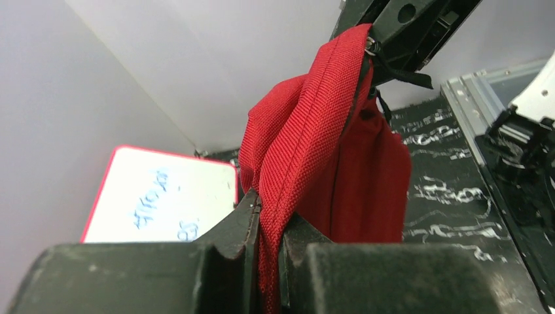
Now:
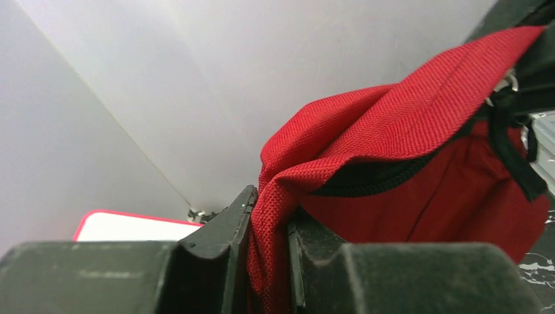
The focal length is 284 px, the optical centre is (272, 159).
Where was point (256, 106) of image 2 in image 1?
[242, 64]
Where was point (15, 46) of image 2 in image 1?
[52, 19]
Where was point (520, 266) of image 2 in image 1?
[424, 187]
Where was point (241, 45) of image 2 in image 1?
[225, 14]
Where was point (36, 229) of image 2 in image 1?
[83, 156]
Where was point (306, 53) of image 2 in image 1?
[278, 21]
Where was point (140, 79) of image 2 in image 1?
[148, 42]
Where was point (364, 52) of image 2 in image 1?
[325, 19]
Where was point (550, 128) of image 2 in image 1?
[481, 83]
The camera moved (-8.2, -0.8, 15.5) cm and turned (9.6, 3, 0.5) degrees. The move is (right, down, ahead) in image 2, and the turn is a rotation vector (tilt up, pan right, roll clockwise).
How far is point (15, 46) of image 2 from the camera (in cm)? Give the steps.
Match in image 1: (52, 19)
Lens distortion: small
With the camera's turn undone = (52, 19) rotated by (-9.6, -3, -0.5) degrees = (42, 72)
Shift in x = 42 − 15 = 27 px
Pixels from centre = 42 − 272 = -230 px
Depth = (focal length × move right − pixels from centre × move ahead) / shift = (284 × (-8.2) − (-230) × 15.5) / 27 = (-2328.8 − (-3565)) / 27 = 1236.2 / 27 = 45.8 cm
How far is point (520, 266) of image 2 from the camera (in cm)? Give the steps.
Match in image 1: (424, 187)
Lens distortion: small
With the camera's turn undone = (424, 187) rotated by (-9.6, -3, -0.5) degrees = (410, 234)
Shift in x = 410 − 520 = -110 px
Pixels from centre = 410 − 272 = 138 px
Depth = (focal length × move right − pixels from centre × move ahead) / shift = (284 × (-8.2) − 138 × 15.5) / (-110) = (-2328.8 − 2139) / (-110) = -4467.8 / (-110) = 40.6 cm
